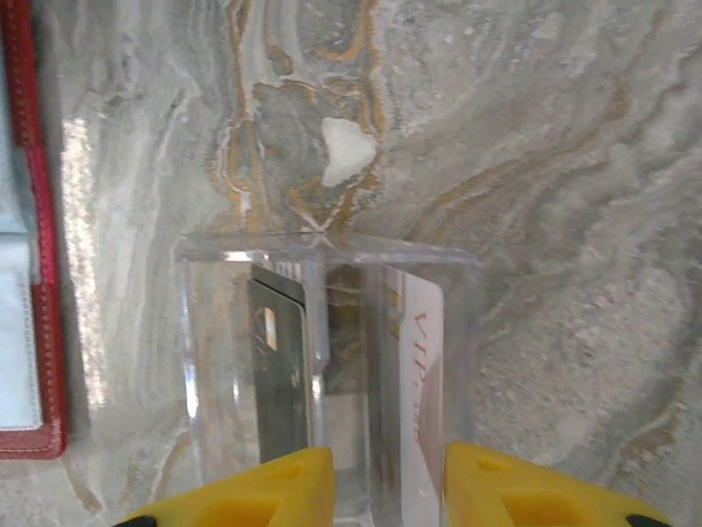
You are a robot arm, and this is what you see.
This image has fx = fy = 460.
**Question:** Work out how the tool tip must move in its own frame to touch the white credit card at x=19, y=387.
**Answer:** 121 millimeters to the left / 24 millimeters down / 54 millimeters forward.

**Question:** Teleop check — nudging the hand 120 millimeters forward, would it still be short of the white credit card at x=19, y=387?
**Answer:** Nope.

